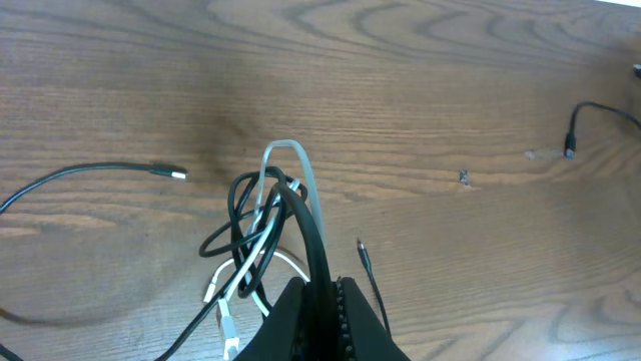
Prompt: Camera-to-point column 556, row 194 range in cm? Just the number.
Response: 49.9

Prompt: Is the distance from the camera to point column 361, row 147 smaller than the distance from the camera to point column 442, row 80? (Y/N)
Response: Y

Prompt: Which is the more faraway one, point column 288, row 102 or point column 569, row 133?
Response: point column 569, row 133

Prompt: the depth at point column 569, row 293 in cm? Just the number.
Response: 46.8

